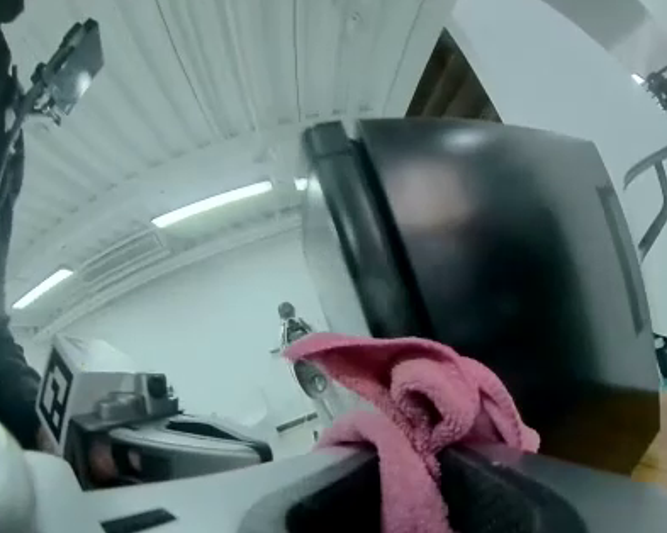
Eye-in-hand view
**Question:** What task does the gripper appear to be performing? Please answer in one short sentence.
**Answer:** The gripper appears to be handling a pink cloth, possibly to wipe the dark appliance-like object in front of it.

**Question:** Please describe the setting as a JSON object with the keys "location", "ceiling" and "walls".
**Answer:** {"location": "indoors", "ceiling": "pale and ridged, with long strip lights", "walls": "pale"}

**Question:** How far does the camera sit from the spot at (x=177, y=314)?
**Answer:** 3.6 metres

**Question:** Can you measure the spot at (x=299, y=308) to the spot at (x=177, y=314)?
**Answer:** 1.8 metres

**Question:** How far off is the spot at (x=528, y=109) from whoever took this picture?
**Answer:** 1.0 metres

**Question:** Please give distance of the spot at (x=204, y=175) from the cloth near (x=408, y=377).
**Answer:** 2.9 metres

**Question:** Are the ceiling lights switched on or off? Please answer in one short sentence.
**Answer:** The ceiling lights are switched on.

